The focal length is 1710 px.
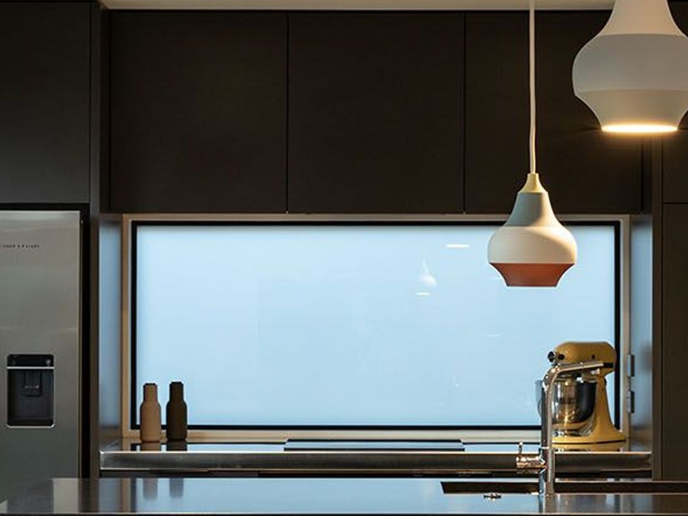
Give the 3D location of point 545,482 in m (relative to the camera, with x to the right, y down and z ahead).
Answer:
(0.54, 0.61, 4.58)

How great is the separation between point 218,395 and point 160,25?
1.48 meters

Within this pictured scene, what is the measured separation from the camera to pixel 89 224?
607 centimetres

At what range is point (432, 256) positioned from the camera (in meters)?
6.76

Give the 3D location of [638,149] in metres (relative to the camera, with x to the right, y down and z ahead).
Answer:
(1.06, -0.39, 6.13)

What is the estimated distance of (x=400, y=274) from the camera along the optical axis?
267 inches

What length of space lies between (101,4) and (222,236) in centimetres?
109

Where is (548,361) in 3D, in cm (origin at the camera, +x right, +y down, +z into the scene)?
(80, 40, 665)

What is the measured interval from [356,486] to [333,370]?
7.00ft

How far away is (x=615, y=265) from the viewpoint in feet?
21.8

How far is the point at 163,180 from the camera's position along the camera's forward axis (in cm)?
623

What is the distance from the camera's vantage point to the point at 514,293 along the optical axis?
673cm

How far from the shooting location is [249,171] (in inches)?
245

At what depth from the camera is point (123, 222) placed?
6653 millimetres

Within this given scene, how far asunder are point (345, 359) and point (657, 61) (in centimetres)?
361

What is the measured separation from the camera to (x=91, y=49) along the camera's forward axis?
6.10 m

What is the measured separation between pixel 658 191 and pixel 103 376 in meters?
2.10

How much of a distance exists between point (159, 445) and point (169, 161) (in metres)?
1.06
